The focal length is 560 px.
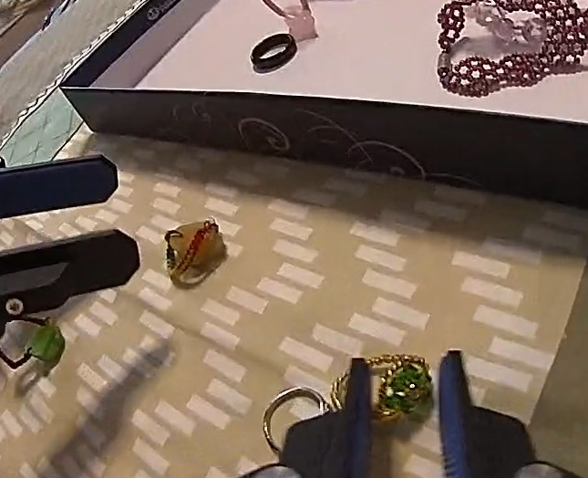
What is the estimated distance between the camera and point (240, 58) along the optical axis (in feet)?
0.873

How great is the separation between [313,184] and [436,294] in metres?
0.064

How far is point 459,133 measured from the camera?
0.141m

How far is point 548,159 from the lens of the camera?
5.13 inches

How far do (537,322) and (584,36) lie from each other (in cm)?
10.8

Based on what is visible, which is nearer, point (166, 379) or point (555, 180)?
point (555, 180)

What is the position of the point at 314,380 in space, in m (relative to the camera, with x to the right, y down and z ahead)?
(0.005, 0.037, 0.142)

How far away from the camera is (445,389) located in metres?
0.107

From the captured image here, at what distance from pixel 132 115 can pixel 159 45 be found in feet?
0.282

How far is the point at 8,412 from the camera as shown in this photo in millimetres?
185

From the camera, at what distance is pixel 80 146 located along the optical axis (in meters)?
0.287

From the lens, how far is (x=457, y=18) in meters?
0.199

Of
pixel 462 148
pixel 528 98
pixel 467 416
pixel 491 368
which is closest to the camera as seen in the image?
pixel 467 416

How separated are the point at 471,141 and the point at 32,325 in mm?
179

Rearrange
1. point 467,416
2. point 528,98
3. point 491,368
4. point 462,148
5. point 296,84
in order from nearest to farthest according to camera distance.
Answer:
point 467,416 → point 491,368 → point 462,148 → point 528,98 → point 296,84

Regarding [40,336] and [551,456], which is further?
[40,336]

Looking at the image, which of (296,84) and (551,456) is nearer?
(551,456)

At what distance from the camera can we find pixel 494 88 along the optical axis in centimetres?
17.9

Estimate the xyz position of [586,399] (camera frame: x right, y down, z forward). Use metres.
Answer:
(0.063, 0.036, 0.108)

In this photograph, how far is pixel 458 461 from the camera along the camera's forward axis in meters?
0.083

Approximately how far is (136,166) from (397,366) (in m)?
0.164

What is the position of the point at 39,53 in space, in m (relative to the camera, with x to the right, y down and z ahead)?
(-0.237, -0.163, 0.452)

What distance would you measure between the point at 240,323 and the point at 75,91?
16.4 cm
